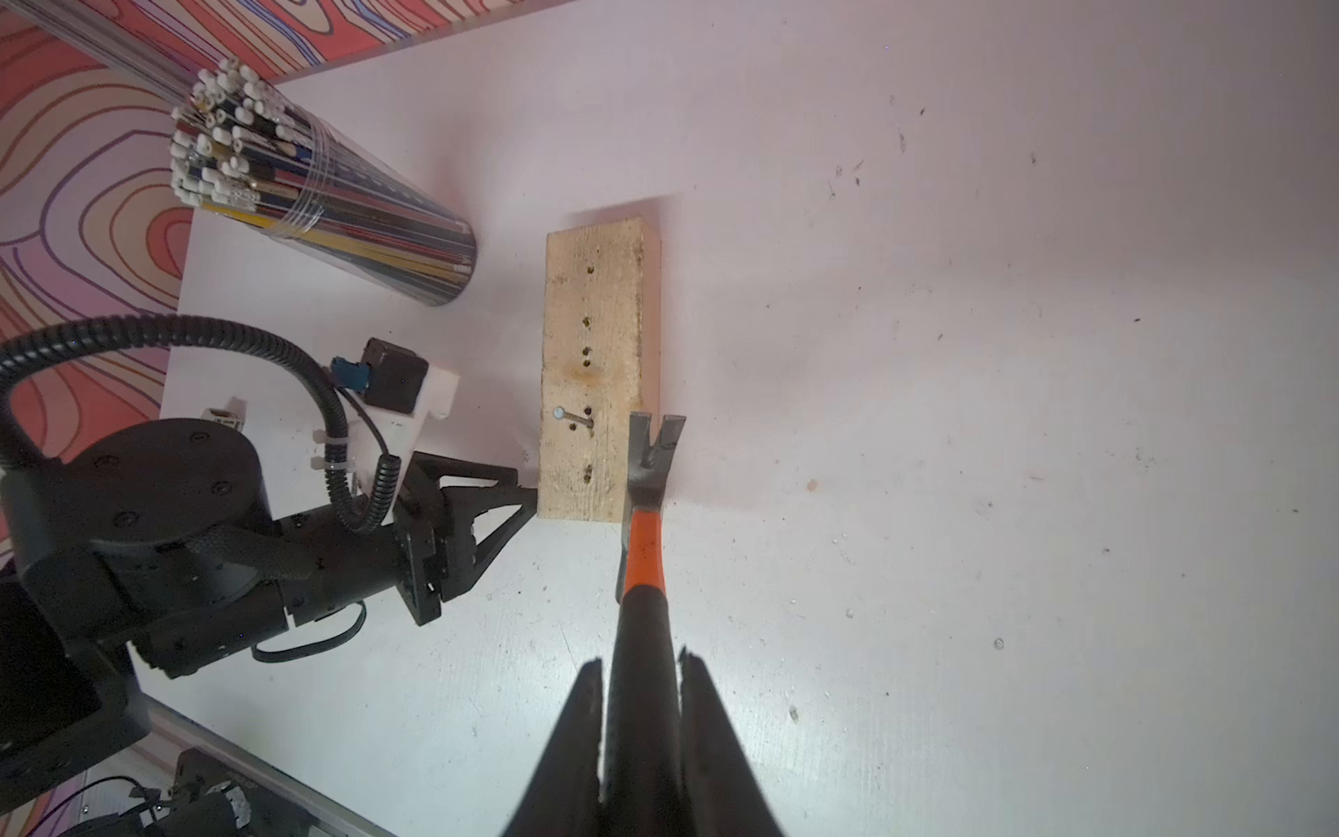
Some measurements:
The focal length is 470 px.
Query: Would you mind estimating how wide the wooden block is?
[a] 178 mm [b] 366 mm [c] 753 mm [d] 86 mm
Result: d
Query: Could you estimate how far the wooden block is from the camera?
[a] 340 mm [b] 722 mm [c] 160 mm
Result: a
Query: Longest visible extent of the wooden block?
[a] 200 mm [b] 282 mm
Result: a
